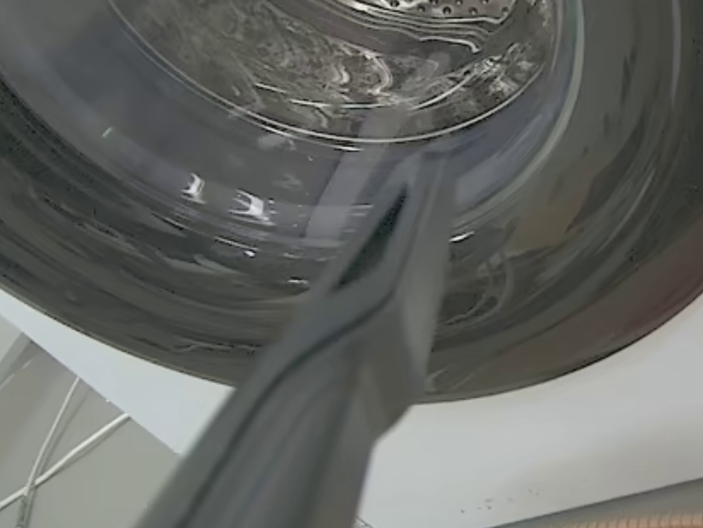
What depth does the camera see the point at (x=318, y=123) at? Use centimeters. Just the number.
50.2
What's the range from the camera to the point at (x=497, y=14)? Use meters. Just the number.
0.427
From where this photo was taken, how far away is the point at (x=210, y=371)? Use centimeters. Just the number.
57.2
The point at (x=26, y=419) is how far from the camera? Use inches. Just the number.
59.2
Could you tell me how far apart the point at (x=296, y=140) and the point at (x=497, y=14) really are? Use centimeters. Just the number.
14.4
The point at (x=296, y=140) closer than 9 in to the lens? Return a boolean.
False
